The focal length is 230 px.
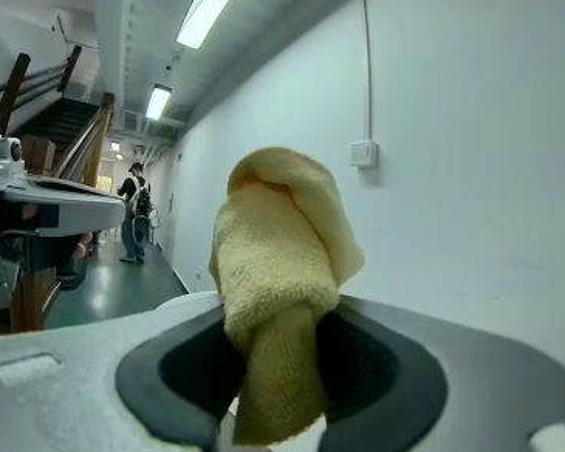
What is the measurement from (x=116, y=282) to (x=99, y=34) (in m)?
2.62

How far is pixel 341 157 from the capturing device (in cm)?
90.3

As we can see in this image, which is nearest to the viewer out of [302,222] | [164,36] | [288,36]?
[302,222]

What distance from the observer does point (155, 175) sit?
14.187ft

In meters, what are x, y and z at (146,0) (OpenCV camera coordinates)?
(-1.113, -1.721, 1.139)

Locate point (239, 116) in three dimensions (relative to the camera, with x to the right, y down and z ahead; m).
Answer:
(-0.369, -0.904, 1.783)

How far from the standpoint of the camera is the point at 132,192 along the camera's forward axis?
10.444 ft

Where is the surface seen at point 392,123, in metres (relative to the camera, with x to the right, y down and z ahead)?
(0.388, -0.345, 0.711)

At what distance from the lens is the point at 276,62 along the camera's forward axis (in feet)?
4.48

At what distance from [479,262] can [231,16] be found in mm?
2206

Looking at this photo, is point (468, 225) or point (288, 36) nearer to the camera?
point (468, 225)

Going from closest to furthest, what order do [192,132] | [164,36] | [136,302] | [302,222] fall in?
[302,222]
[164,36]
[136,302]
[192,132]

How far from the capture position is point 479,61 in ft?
1.47

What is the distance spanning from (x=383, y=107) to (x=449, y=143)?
0.951 ft

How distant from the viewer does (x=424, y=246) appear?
63.6 cm

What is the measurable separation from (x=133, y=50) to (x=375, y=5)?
2474 mm

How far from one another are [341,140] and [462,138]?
18.71 inches

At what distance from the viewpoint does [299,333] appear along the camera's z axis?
0.269ft

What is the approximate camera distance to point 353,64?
2.727 feet

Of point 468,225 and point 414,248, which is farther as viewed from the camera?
point 414,248

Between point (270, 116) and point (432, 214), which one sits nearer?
point (432, 214)

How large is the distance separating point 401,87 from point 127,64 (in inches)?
118.34

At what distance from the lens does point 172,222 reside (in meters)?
3.51
